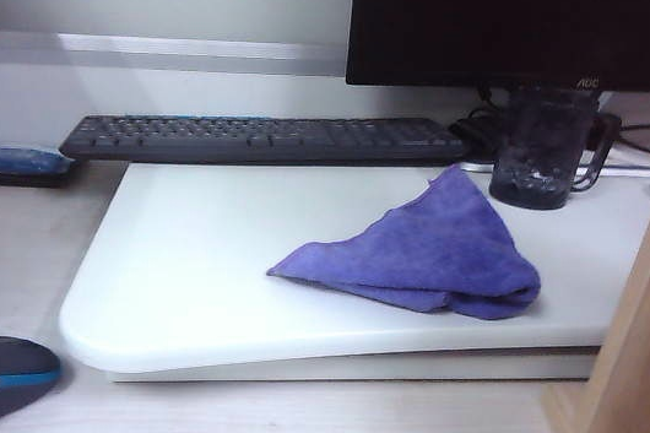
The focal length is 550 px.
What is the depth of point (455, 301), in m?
0.365
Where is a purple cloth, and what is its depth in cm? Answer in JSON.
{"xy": [442, 252], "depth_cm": 37.2}
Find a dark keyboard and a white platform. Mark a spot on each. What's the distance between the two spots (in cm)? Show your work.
Dark keyboard: at (145, 139), depth: about 61.5 cm
White platform: at (172, 292), depth: about 37.8 cm
Offset across the image: about 17.9 cm
Depth offset = 61.5 - 37.8 = 23.7 cm
Total distance = sqrt(offset across the image^2 + depth offset^2) = sqrt(17.9^2 + 23.7^2) = 29.7 cm
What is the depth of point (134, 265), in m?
0.406
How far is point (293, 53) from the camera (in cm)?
69.8
